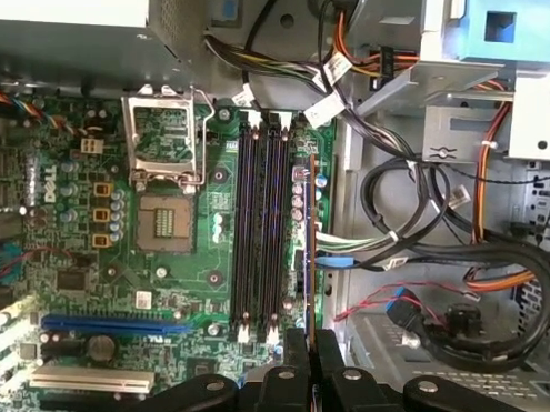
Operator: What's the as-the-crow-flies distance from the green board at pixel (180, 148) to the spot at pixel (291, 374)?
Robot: Approximately 9.0 inches.
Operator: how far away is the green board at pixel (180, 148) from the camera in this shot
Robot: The depth is 12.4 inches.
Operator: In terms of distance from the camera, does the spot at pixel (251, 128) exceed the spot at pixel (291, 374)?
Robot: yes
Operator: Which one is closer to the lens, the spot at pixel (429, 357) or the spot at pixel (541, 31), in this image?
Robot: The spot at pixel (541, 31) is closer.
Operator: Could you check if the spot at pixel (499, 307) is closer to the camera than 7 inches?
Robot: no
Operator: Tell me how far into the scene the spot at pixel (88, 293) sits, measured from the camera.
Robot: Maybe 12.8 inches.
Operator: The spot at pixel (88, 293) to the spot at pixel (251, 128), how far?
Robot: My estimate is 6.8 inches.
